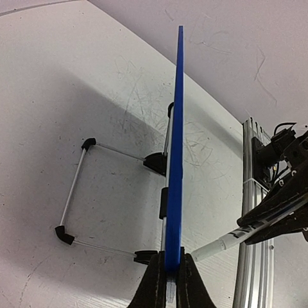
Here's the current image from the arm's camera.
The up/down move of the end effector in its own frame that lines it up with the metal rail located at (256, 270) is 28.0 cm down.
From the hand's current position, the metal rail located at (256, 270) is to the right.
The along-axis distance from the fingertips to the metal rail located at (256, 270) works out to 16.4 cm.
